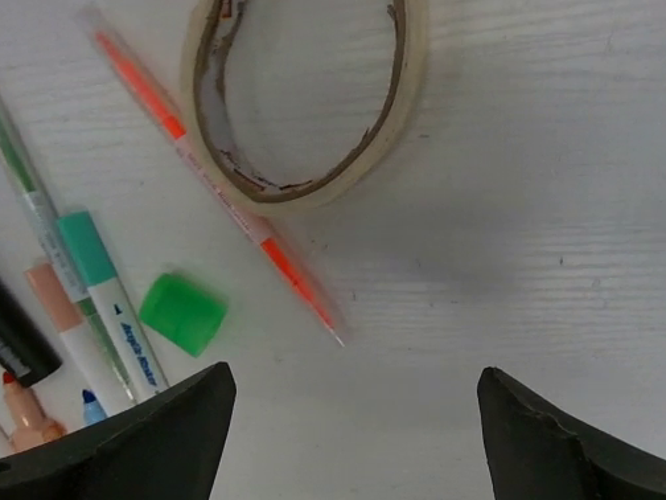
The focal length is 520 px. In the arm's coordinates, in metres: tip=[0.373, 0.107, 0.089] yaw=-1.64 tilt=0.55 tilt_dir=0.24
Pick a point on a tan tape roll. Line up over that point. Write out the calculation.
Tan tape roll: at (216, 20)
Where the gripper would land: (392, 303)
Offset right in the image ~ -0.056 m
Offset up in the image ~ 0.100 m
Image right, in the arm's axes = (cos(yaw), sin(yaw)) = (cos(-1.64), sin(-1.64)) = (-0.069, -0.998)
Image up, in the arm's axes = (-sin(yaw), cos(yaw)) = (0.998, -0.069)
Move = offset right * image right + offset up * image up = -0.056 * (-0.069, -0.998) + 0.100 * (0.998, -0.069) = (0.104, 0.049) m
Target = tip + move = (0.373, 0.107) + (0.104, 0.049) = (0.477, 0.156) m
Distance to move = sqrt(0.104**2 + 0.049**2) = 0.115 m
Lined up before the move (within 0.02 m)? 0.115 >= 0.02, so no
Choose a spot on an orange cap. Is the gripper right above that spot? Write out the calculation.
Orange cap: at (64, 314)
Where the gripper would land: (392, 303)
Offset right in the image ~ -0.149 m
Offset up in the image ~ -0.012 m
Image right, in the arm's axes = (cos(yaw), sin(yaw)) = (cos(-1.64), sin(-1.64)) = (-0.069, -0.998)
Image up, in the arm's axes = (-sin(yaw), cos(yaw)) = (0.998, -0.069)
Move = offset right * image right + offset up * image up = -0.149 * (-0.069, -0.998) + (-0.012) * (0.998, -0.069) = (-0.002, 0.150) m
Target = tip + move = (0.373, 0.107) + (-0.002, 0.150) = (0.371, 0.257) m
Distance to move = sqrt((-0.002)**2 + 0.150**2) = 0.150 m
Lined up (within 0.02 m)? 0.150 >= 0.02, so no
